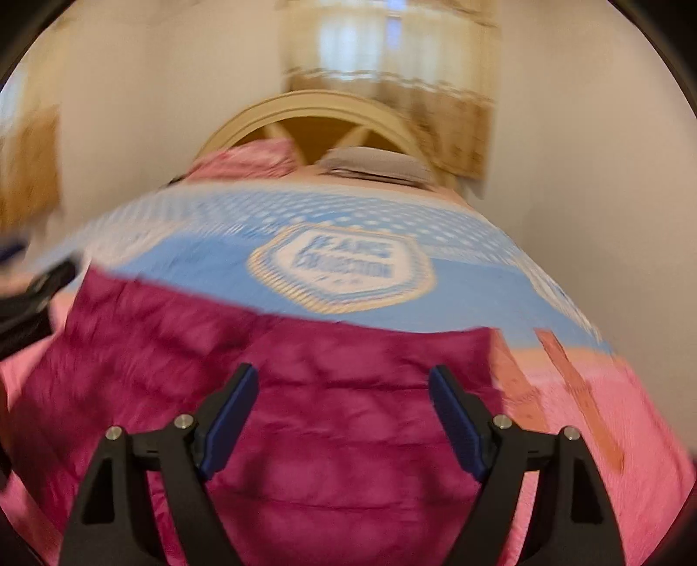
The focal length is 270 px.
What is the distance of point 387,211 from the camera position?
30.92 inches

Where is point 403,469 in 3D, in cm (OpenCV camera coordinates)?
(4.2, 11.7, 15.2)

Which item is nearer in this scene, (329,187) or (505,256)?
(505,256)

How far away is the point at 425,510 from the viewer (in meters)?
0.13

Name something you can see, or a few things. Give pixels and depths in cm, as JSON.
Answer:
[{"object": "jacket", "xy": [331, 392], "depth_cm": 20.5}]

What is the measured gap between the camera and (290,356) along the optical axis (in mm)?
228

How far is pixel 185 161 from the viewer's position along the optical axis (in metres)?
1.58

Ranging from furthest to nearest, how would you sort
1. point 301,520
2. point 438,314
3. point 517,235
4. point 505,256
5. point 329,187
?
1. point 517,235
2. point 329,187
3. point 505,256
4. point 438,314
5. point 301,520

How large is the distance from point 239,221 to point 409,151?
1.29 m

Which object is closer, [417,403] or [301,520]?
[301,520]

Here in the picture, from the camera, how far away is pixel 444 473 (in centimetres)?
15.0

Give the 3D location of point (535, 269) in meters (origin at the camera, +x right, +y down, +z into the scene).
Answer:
(0.546, -0.083, 0.609)

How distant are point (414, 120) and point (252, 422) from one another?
69.97 inches

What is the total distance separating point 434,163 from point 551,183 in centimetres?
81.8

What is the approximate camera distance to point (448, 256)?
0.55 meters

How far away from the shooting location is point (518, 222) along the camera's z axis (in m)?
1.62

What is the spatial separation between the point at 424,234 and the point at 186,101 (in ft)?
6.53

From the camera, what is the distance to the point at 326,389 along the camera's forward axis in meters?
0.21
